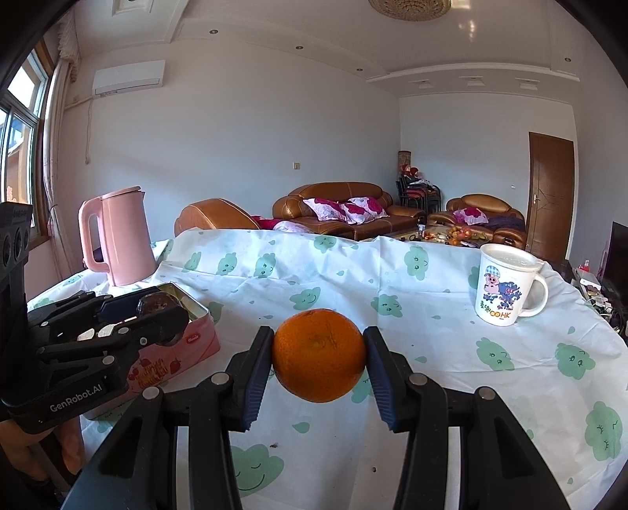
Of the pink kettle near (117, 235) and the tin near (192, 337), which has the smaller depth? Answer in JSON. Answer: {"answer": "tin"}
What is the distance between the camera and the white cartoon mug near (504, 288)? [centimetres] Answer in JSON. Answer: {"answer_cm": 24.4}
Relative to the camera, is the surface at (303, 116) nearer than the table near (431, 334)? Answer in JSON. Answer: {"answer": false}
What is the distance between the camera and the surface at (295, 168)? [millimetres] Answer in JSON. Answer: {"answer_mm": 2941}
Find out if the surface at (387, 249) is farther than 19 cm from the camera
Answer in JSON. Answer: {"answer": true}
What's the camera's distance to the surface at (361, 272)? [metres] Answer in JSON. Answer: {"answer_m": 0.415}
